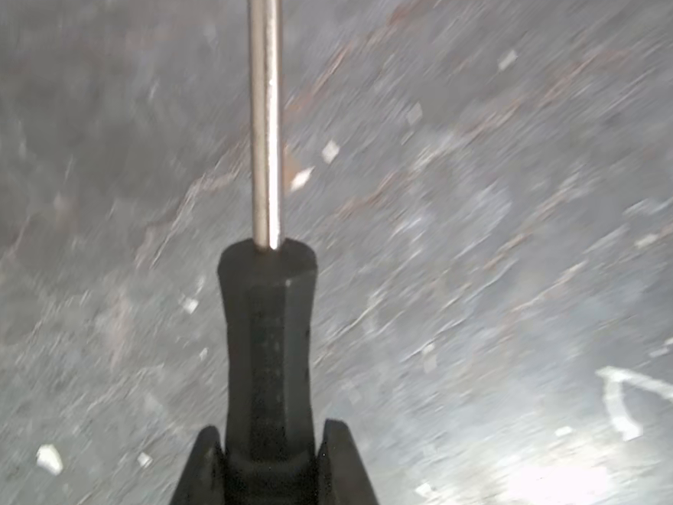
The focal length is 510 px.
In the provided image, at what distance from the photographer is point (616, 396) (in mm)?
203

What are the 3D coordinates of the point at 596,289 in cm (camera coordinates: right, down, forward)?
(9.1, 1.0, 19.9)

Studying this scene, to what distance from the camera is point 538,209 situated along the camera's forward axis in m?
0.195

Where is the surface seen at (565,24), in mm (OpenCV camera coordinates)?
(83, -79, 190)

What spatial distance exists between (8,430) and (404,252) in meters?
0.152

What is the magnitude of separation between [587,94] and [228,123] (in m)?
0.131

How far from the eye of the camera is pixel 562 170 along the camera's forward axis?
19.4cm

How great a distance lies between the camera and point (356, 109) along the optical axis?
0.183 m

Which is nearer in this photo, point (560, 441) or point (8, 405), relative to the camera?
point (8, 405)

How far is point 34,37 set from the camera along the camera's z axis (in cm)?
16.7

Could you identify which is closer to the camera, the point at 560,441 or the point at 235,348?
the point at 235,348

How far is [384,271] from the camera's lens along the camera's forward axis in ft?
0.623

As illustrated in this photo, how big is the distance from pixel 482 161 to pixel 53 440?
17.8 centimetres

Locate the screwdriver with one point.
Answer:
(267, 337)

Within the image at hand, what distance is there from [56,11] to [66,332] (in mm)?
108

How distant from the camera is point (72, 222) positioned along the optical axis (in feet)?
0.573

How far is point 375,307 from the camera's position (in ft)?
0.625
